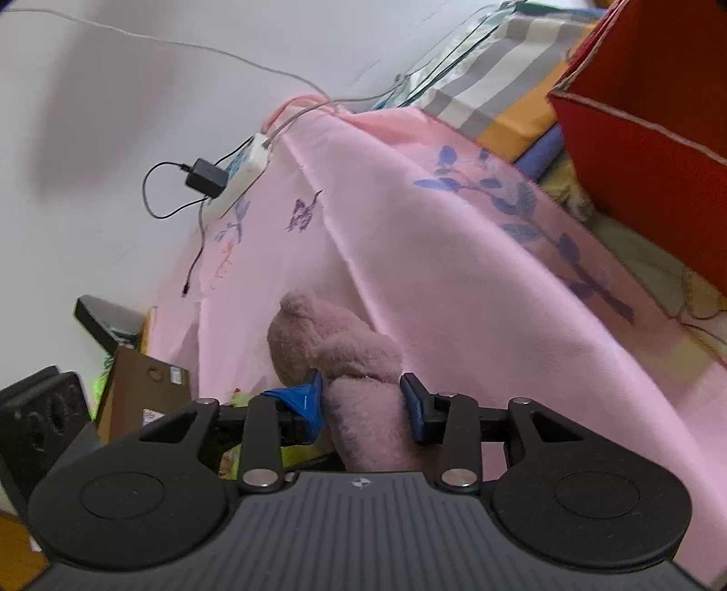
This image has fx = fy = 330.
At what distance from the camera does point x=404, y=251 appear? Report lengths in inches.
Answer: 9.1 in
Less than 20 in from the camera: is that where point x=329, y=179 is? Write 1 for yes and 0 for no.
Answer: 1
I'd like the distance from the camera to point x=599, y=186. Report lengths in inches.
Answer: 8.5 in
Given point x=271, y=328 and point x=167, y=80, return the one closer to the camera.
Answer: Point x=271, y=328
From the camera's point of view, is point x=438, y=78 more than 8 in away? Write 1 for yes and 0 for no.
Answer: 1
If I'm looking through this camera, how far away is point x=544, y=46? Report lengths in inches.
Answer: 12.4 in
